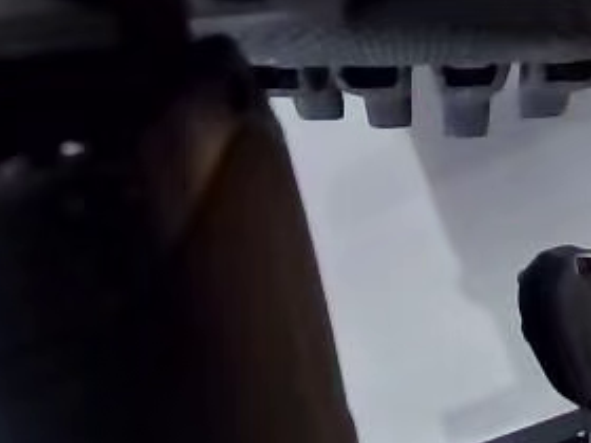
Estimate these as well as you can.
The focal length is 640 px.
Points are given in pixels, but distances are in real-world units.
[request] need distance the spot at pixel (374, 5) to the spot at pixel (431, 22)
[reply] roughly 0.7cm
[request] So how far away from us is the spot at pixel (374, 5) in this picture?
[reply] roughly 6.3cm
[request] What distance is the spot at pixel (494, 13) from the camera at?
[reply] roughly 6.3cm
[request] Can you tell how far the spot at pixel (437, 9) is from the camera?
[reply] roughly 6.3cm
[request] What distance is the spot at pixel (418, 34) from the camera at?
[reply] roughly 6.9cm
